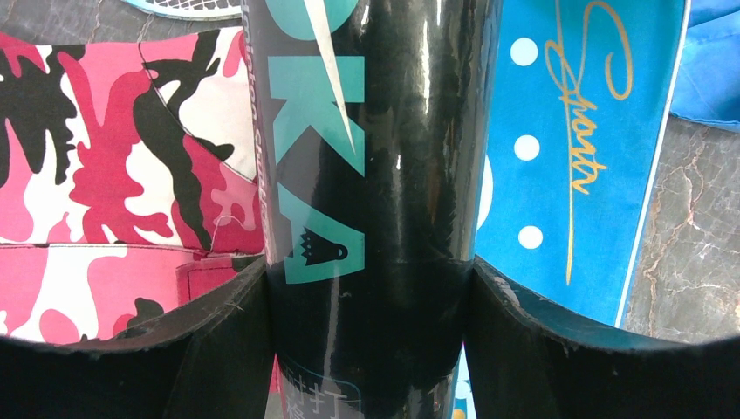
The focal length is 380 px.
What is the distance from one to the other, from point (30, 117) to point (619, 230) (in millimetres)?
400

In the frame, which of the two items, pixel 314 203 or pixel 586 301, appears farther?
pixel 586 301

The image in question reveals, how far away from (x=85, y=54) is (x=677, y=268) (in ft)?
1.433

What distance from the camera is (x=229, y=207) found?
24.9cm

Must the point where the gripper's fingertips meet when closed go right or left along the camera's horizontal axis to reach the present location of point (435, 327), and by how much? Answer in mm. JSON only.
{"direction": "right", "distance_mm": 19}

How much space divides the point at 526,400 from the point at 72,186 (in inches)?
11.79

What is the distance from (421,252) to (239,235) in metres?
0.188

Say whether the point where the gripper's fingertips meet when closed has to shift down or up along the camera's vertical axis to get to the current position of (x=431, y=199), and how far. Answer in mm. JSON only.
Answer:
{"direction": "up", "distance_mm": 21}

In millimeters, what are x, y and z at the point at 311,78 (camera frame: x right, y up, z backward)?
(-13, 28, -79)

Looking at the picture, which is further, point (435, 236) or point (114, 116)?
point (114, 116)

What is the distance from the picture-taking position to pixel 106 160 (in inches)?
9.88

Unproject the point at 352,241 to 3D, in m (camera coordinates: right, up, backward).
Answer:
(-0.006, -0.007, -0.092)

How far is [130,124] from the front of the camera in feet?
0.816

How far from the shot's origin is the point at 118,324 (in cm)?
25.7

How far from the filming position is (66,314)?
0.261 metres

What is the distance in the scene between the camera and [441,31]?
77 mm

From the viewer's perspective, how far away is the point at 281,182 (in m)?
0.093

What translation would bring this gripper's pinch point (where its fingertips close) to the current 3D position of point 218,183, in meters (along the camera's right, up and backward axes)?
(-0.101, 0.036, -0.098)

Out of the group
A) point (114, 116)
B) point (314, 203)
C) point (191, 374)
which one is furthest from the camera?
point (114, 116)

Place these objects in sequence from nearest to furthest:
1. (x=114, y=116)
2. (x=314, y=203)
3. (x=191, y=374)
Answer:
(x=191, y=374) → (x=314, y=203) → (x=114, y=116)

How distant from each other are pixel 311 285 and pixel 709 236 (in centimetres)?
30.4

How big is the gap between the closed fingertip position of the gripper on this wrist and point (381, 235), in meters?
0.059

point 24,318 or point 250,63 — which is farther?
point 24,318

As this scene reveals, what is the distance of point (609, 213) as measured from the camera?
252mm

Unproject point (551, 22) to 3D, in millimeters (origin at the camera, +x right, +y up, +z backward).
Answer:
(120, 129, -256)

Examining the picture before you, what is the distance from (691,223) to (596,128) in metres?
0.101

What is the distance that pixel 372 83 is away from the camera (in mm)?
78
